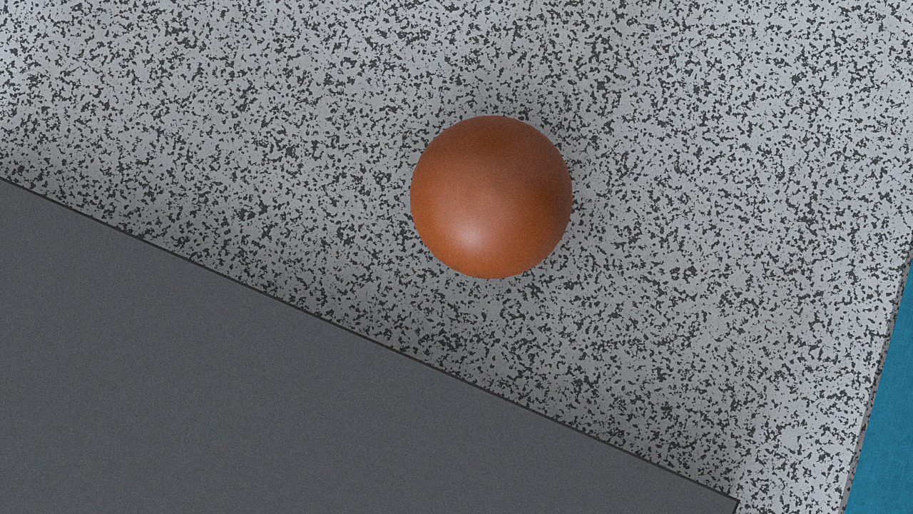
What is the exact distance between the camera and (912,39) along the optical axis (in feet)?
3.864

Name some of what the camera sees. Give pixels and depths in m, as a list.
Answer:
- ball (491, 197): 1.129 m

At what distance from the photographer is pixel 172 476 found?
3.718ft

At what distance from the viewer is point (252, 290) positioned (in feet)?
3.727

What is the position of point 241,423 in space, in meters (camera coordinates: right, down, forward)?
(-0.059, 0.046, 1.134)

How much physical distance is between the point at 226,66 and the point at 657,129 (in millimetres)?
124

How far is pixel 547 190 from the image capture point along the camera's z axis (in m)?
1.135

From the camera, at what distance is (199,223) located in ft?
3.855

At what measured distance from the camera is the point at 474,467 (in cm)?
113.3

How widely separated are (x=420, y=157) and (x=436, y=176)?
1.5cm

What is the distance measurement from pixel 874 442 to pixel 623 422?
889mm

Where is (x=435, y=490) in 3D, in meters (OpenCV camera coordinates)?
(-0.006, 0.064, 1.133)

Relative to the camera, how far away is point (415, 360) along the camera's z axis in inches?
44.70

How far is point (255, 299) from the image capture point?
44.72 inches

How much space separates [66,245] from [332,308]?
0.083m
